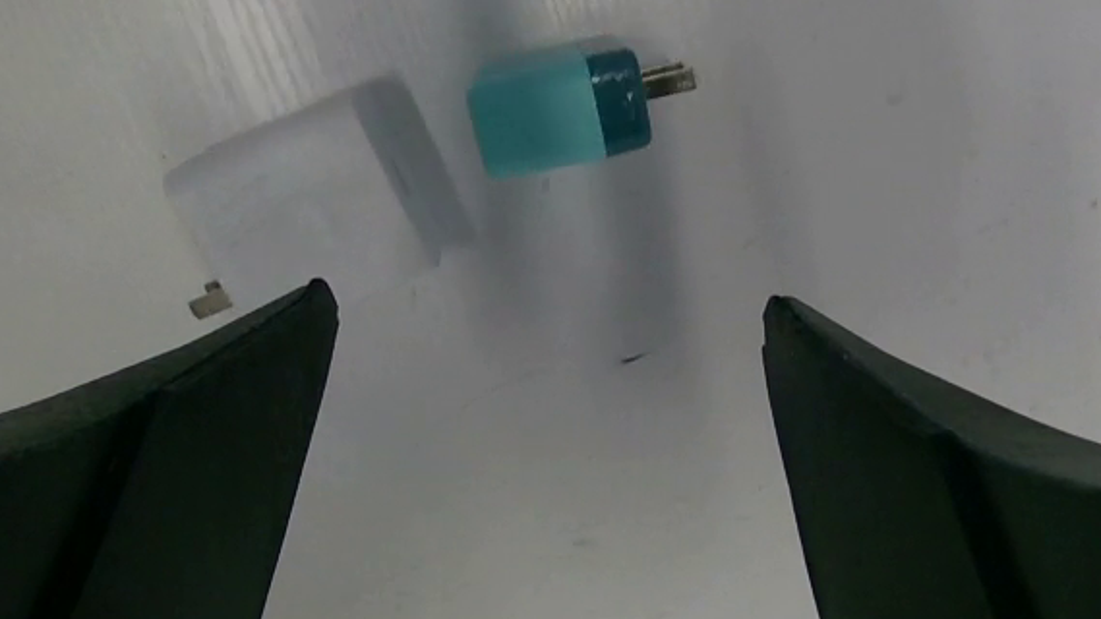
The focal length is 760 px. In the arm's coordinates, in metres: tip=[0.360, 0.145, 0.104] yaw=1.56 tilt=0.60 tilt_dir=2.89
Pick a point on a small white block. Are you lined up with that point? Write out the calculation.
Small white block: pixel (312, 184)
Where the gripper would land if lowered vertically: (514, 189)
Gap right in the picture ≈ -0.055 m
Gap up in the picture ≈ 0.010 m
Picture right, in the arm's axes = (cos(yaw), sin(yaw)) = (cos(1.56), sin(1.56)) = (0.011, 1.000)
Picture up, in the arm's axes = (-sin(yaw), cos(yaw)) = (-1.000, 0.011)
Move = gap right × picture right + gap up × picture up = -0.055 × (0.011, 1.000) + 0.010 × (-1.000, 0.011) = (-0.011, -0.055) m
Target = tip + move = (0.360, 0.145) + (-0.011, -0.055) = (0.349, 0.090) m
Distance to move = √((-0.011)² + (-0.055)²) = 0.056 m
Lined up (within 0.02 m)? 0.056 ≥ 0.02, so no
